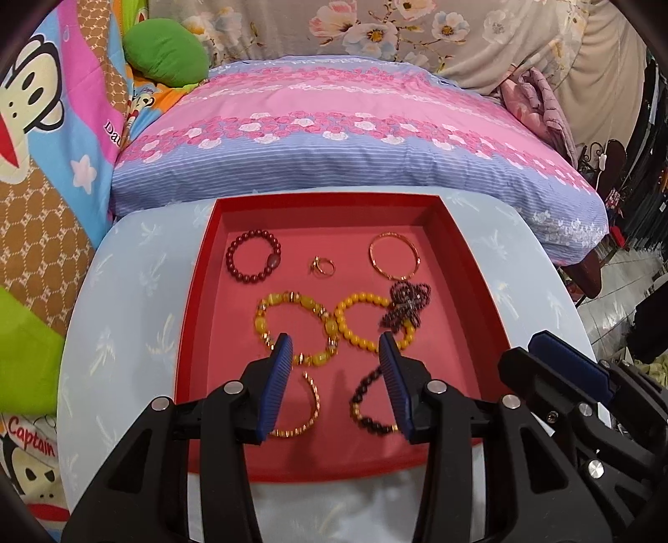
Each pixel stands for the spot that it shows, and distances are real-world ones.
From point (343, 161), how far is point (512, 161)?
385mm

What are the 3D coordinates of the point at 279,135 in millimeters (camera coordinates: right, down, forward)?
(-83, -209, 350)

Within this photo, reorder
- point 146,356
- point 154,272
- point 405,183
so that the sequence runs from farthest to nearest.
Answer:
point 405,183, point 154,272, point 146,356

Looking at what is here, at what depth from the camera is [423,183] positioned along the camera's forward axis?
1.256 feet

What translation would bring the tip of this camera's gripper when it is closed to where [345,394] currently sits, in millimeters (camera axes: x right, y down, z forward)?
(9, 61, 53)

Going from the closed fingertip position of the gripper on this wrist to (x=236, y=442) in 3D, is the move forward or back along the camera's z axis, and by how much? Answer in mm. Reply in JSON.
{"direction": "back", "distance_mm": 76}

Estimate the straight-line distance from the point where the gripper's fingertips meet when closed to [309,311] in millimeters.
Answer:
96

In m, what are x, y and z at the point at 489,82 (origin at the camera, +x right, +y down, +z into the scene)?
(0.688, -0.831, 0.744)

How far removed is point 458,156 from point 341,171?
20.6 centimetres

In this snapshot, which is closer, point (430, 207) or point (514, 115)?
point (430, 207)

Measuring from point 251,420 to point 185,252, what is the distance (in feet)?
0.812

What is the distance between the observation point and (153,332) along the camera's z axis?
19.8cm

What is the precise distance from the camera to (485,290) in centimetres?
19.1

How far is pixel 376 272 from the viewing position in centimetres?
25.5

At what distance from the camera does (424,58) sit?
770 millimetres

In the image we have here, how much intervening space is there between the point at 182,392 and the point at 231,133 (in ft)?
1.234

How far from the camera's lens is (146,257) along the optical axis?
24.9 centimetres

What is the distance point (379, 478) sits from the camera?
14.4cm

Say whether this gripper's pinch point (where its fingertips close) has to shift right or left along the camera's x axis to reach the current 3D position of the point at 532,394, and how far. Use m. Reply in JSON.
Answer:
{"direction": "right", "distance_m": 0.077}

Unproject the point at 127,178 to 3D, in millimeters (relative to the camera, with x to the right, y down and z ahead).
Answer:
(-336, -150, 295)

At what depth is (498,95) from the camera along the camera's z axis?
2.601 feet

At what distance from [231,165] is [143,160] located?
0.172m

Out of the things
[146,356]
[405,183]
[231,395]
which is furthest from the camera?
[405,183]

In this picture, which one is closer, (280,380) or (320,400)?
(280,380)

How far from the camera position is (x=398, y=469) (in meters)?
0.116

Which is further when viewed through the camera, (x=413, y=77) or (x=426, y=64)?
(x=426, y=64)

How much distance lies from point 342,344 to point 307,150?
26.7 centimetres
